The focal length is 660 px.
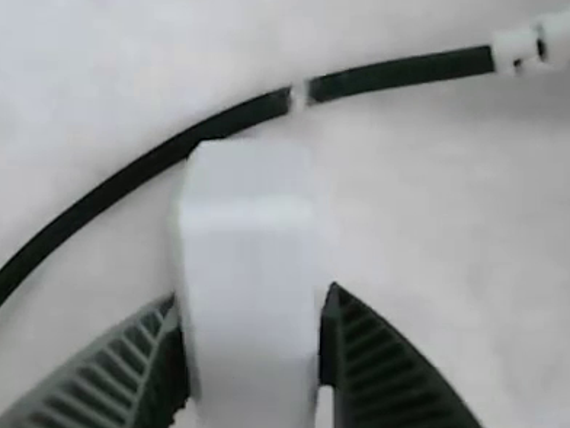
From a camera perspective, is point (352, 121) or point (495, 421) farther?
point (495, 421)

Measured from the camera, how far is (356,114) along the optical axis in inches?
4.22

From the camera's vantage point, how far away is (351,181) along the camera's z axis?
0.11 m

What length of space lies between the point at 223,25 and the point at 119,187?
3.2 centimetres

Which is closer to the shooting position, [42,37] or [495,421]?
[42,37]

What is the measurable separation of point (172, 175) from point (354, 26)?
0.04 m

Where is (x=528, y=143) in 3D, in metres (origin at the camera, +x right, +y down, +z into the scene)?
(0.038, -0.011, 0.109)

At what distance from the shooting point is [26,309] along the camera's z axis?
0.12 meters

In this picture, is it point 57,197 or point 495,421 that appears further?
point 495,421

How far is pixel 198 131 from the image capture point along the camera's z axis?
0.353 feet

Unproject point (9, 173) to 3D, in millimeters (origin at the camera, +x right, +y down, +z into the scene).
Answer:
(-46, -7, 107)

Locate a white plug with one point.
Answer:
(246,252)

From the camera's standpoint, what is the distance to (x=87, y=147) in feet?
0.35

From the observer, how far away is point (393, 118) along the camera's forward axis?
107mm

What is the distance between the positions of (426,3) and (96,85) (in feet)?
0.17

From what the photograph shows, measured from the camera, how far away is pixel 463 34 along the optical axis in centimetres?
10.4

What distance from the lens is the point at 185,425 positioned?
13.2 cm
